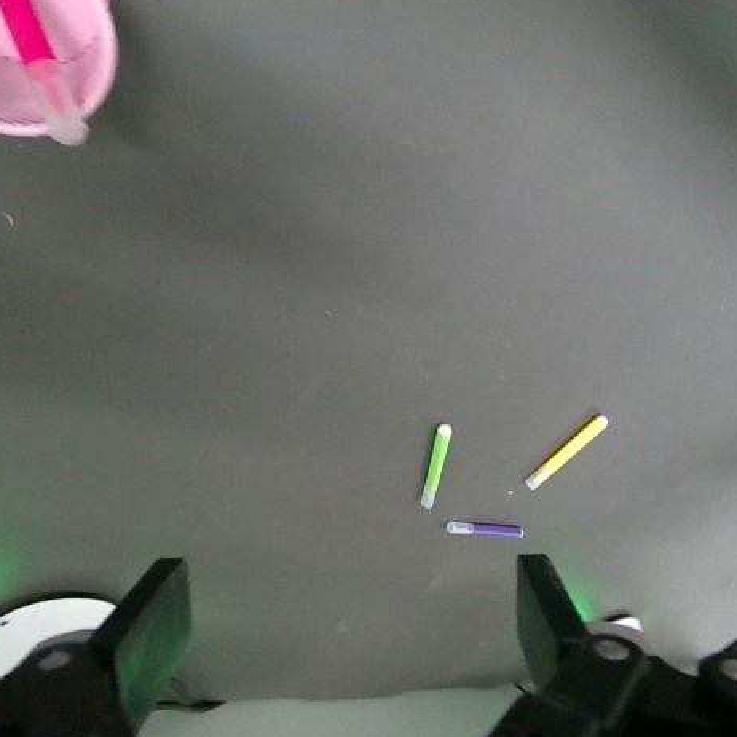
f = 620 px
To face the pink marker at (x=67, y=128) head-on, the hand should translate 145mm to the left and 164mm up.
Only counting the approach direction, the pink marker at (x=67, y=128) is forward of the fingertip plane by 141mm.
